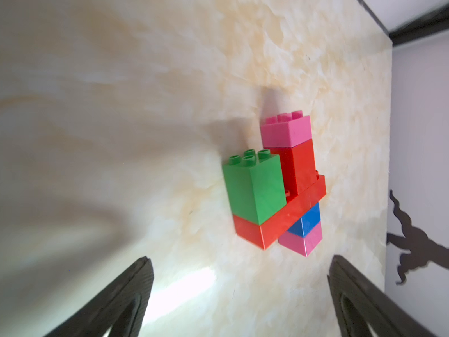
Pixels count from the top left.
Along the line the hand is pointing, how far ahead of the fingertips does the pink brick at (285,130) lie (mm)? Spell it out.
=> Ninety-one millimetres
If the end effector travels 30 millimetres straight along where it's pointed, does it stop short of the green brick at (253,176)? (Y/N)
=> Y
From the jaws, how far left or right is the pink brick at (285,130) (mm)? Spell it out.
=> Right by forty millimetres
Find the gripper displacement, left-right and up-down in the camera view, that aligns it with the green brick at (253,176). I need it in mm. Spell it out.
=> Right by eleven millimetres, then up by twenty millimetres
up or down in the cam view to aim at the pink brick at (285,130)
=> Up
